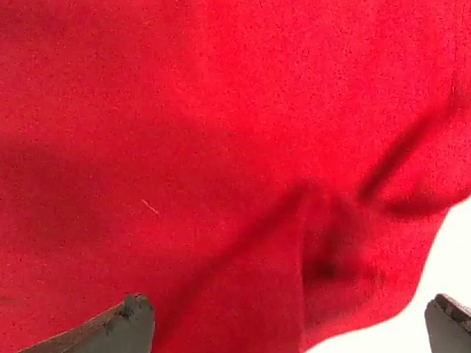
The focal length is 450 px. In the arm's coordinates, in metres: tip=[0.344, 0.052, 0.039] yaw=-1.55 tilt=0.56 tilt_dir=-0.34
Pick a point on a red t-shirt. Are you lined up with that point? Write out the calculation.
Red t-shirt: at (209, 128)
Going straight down, the gripper lands at: (265, 255)
Gap right in the image ≈ -0.020 m
Gap up in the image ≈ 0.053 m
Image right, in the arm's axes = (cos(yaw), sin(yaw)) = (cos(-1.55), sin(-1.55)) = (0.021, -1.000)
Image up, in the arm's axes = (-sin(yaw), cos(yaw)) = (1.000, 0.021)
Move = gap right × image right + gap up × image up = -0.020 × (0.021, -1.000) + 0.053 × (1.000, 0.021) = (0.053, 0.021) m
Target = tip + move = (0.344, 0.052) + (0.053, 0.021) = (0.397, 0.073) m
Distance to move = √(0.053² + 0.021²) = 0.057 m
Lined up (within 0.02 m)? 0.057 ≥ 0.02, so no
